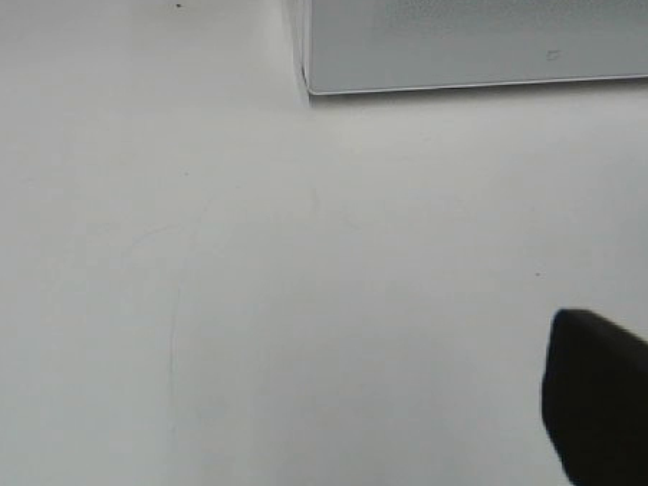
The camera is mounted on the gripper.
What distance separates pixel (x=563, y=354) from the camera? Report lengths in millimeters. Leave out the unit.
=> 119
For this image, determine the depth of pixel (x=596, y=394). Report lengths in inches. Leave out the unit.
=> 4.3
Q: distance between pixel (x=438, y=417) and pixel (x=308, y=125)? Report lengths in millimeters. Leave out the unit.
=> 238
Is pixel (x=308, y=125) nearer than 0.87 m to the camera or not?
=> Yes.
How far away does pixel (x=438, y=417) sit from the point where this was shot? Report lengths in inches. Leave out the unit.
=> 15.1
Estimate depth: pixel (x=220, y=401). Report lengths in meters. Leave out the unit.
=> 0.383
